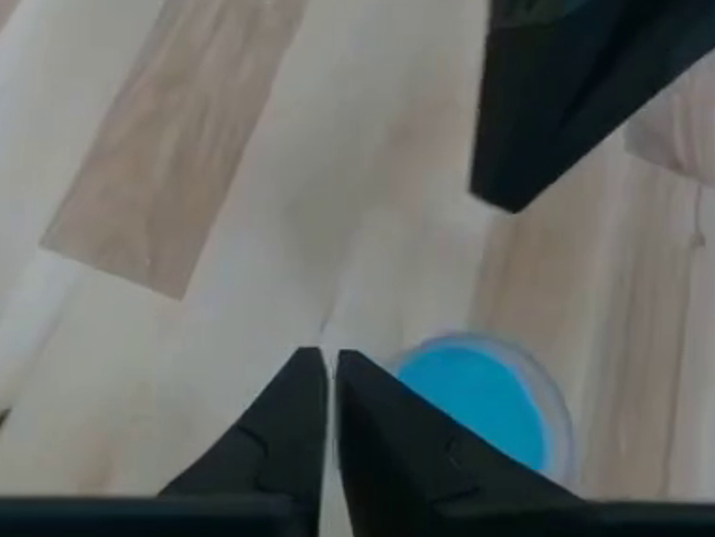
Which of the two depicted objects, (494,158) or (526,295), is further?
(526,295)

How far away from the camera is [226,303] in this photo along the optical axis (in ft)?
0.591

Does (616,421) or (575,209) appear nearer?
(616,421)

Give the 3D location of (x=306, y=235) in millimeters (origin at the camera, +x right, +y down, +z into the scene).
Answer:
(-16, -10, 194)

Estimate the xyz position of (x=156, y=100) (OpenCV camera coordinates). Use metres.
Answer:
(-0.065, -0.055, 0.193)

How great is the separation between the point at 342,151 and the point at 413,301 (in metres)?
0.055

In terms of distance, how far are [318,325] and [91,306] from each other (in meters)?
0.067

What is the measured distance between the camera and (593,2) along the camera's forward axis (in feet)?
0.380

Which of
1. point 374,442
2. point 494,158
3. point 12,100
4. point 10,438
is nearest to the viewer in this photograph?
point 374,442

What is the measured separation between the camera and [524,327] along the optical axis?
0.206 meters

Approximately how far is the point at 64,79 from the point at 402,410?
0.165 m

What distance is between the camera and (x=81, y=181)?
0.178m

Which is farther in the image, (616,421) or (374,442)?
(616,421)

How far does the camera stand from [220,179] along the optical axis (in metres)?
0.191

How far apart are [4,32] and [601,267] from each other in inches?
8.43

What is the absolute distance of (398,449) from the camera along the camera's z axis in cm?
7.0

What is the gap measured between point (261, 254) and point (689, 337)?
0.148 metres

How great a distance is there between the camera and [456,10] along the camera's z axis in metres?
0.239

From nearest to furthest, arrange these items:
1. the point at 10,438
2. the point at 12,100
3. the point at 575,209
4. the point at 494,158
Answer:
the point at 494,158 → the point at 10,438 → the point at 12,100 → the point at 575,209

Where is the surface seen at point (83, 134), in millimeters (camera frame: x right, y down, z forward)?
(-86, -42, 182)

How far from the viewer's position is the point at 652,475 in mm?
203

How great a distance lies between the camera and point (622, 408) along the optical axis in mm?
207

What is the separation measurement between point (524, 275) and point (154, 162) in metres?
0.126
